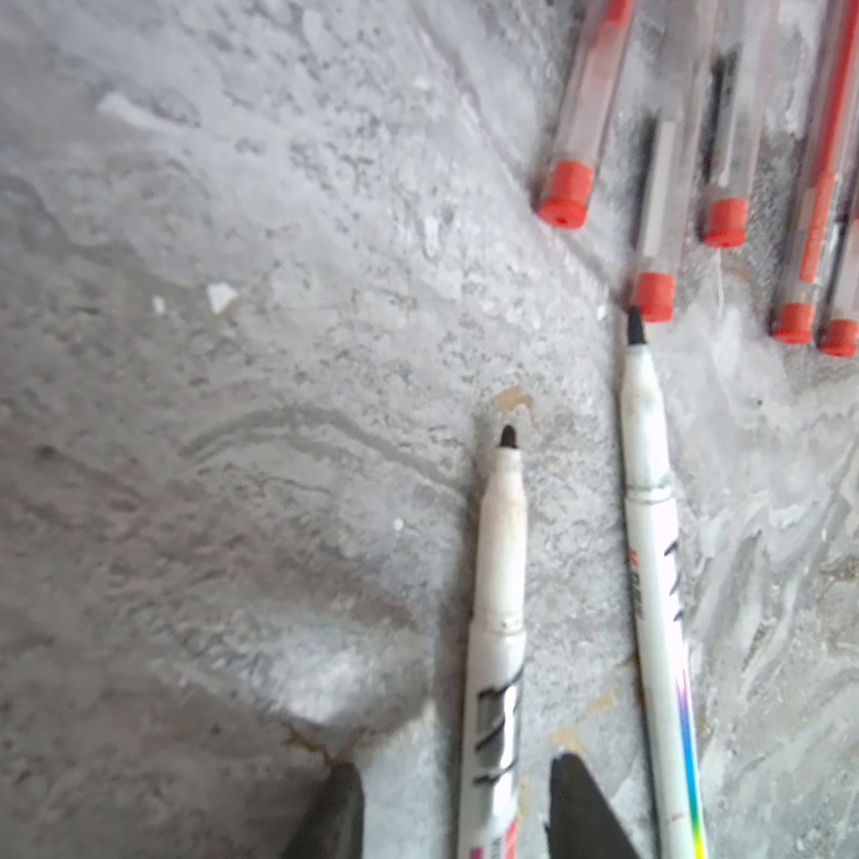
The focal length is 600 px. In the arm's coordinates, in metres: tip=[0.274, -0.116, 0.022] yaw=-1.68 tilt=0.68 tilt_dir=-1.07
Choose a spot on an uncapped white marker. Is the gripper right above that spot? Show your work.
Uncapped white marker: at (497, 601)
Where the gripper would land: (410, 755)
Error right in the image ≈ 0.014 m
Error up in the image ≈ 0.025 m
Image right, in the arm's axes = (cos(yaw), sin(yaw)) = (cos(-1.68), sin(-1.68)) = (-0.109, -0.994)
Image up, in the arm's axes = (-sin(yaw), cos(yaw)) = (0.994, -0.109)
Move = error right × image right + error up × image up = 0.014 × (-0.109, -0.994) + 0.025 × (0.994, -0.109) = (0.023, -0.017) m
New position = tip + move = (0.274, -0.116) + (0.023, -0.017) = (0.297, -0.133) m
Distance to move = √(0.023² + (-0.017)²) = 0.029 m
Lined up (within 0.02 m)? 0.029 ≥ 0.02, so no
